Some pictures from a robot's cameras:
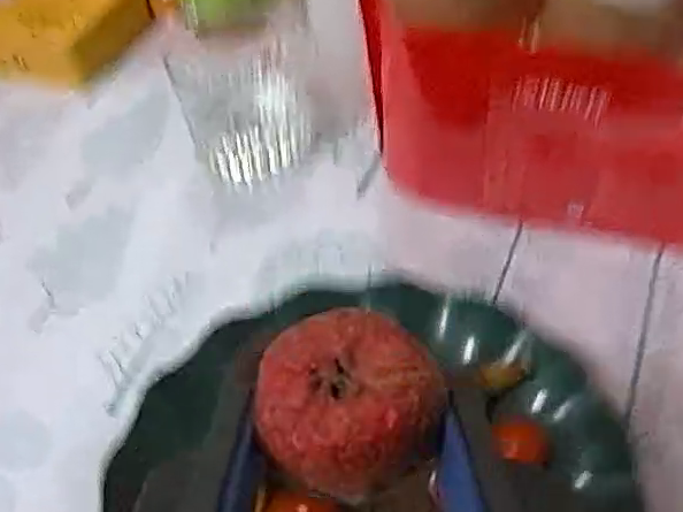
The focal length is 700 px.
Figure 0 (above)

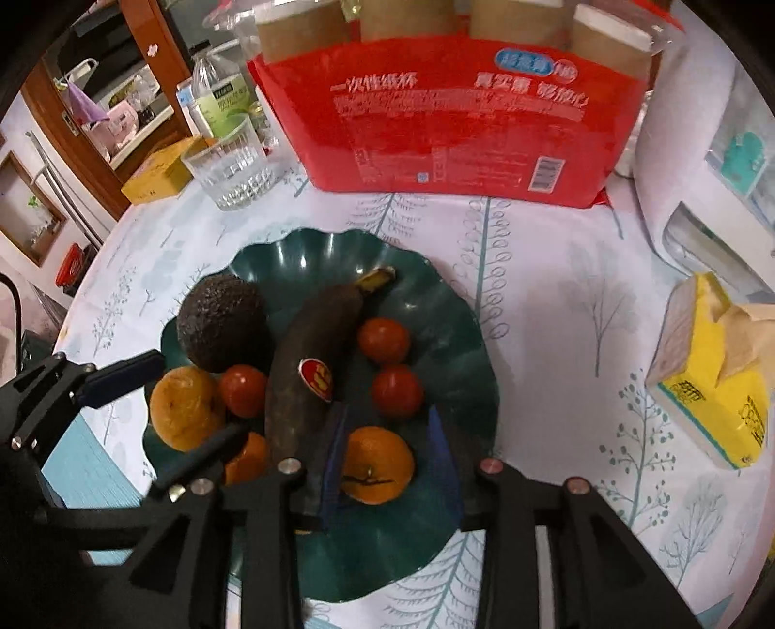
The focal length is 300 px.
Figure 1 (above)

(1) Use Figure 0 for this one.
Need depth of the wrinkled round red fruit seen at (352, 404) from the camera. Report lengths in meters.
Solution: around 0.104 m
